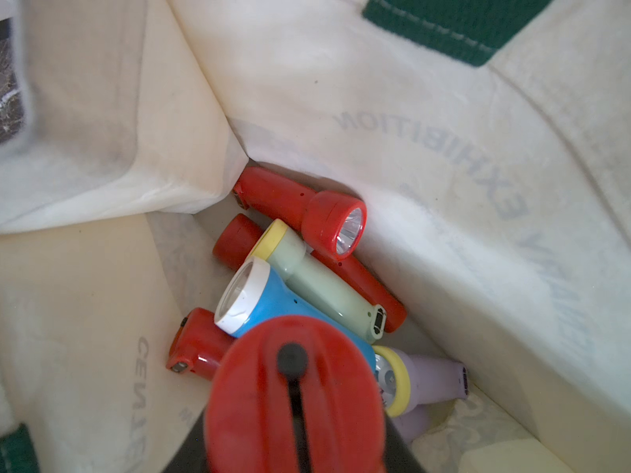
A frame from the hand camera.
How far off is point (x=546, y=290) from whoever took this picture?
0.124 metres, roughly.
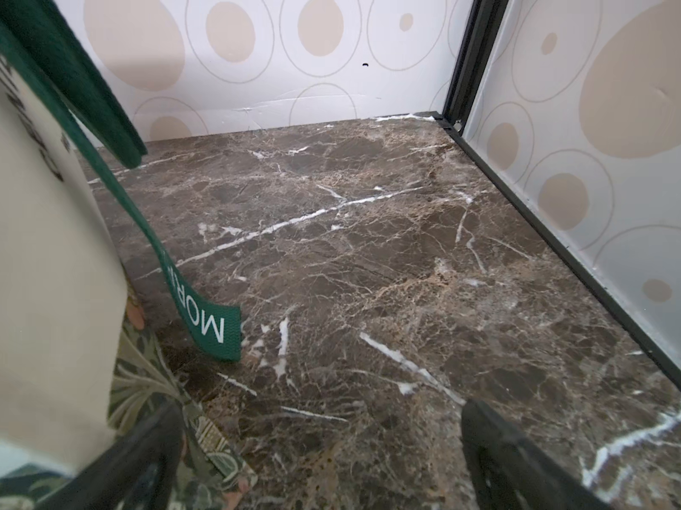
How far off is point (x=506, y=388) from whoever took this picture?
0.181 metres, roughly.
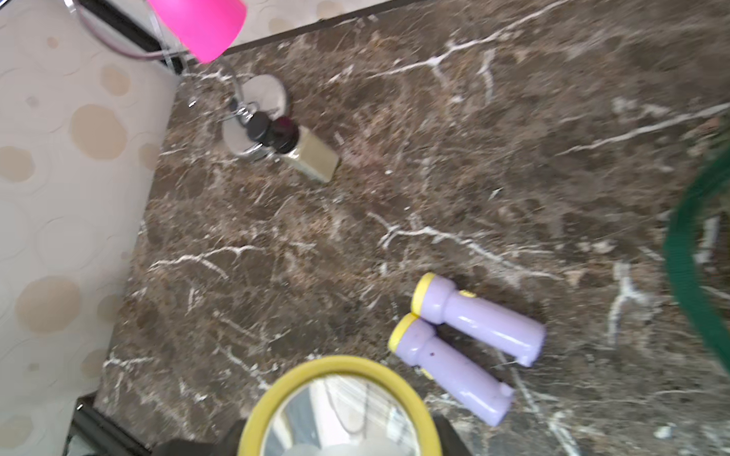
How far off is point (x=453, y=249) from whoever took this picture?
0.401 metres, roughly.
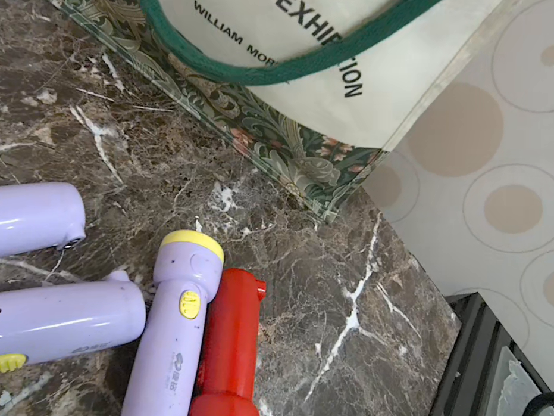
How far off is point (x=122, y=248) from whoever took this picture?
0.270 metres, roughly.
